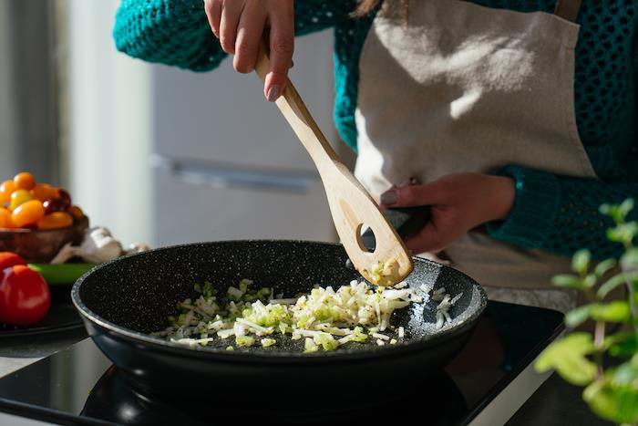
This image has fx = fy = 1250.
I'd like the distance from the camera to the wooden spatula. In millimeters, please. No need to be exact. Reply in plain English.
Answer: Close to 894 mm.
